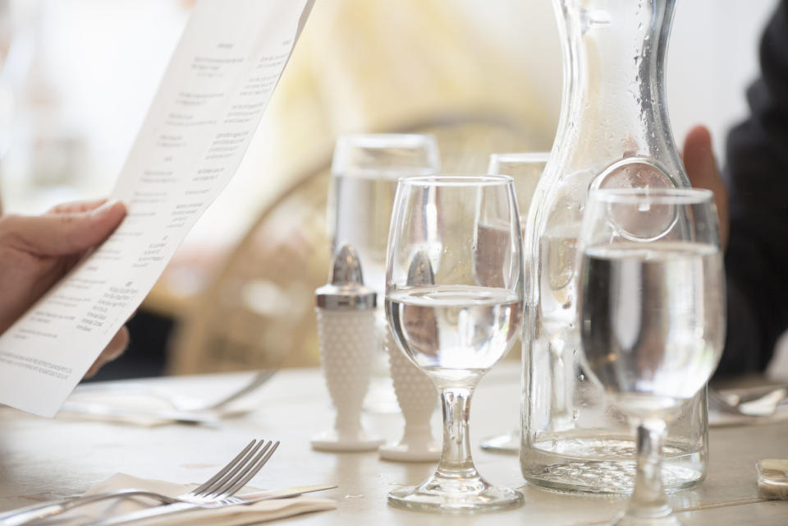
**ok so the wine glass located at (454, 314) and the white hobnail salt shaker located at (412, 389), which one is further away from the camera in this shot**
the white hobnail salt shaker

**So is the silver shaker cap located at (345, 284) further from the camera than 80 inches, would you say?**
no

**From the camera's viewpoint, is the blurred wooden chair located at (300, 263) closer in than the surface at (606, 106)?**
no

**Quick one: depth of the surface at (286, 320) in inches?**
62.1 inches

